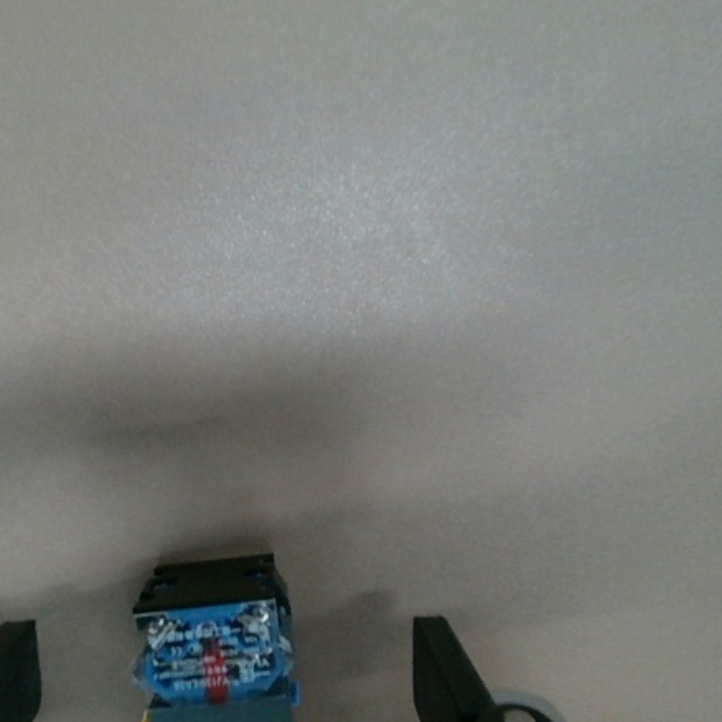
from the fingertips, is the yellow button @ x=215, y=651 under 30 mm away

yes

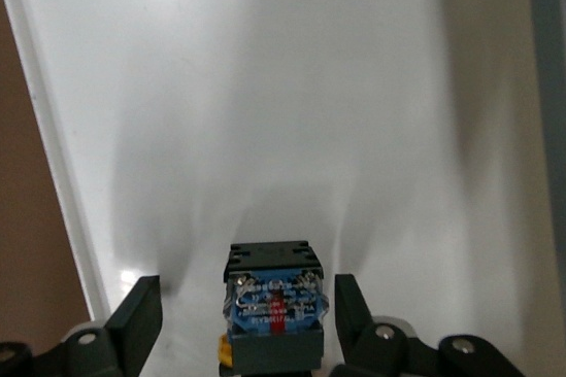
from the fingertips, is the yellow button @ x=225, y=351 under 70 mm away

yes

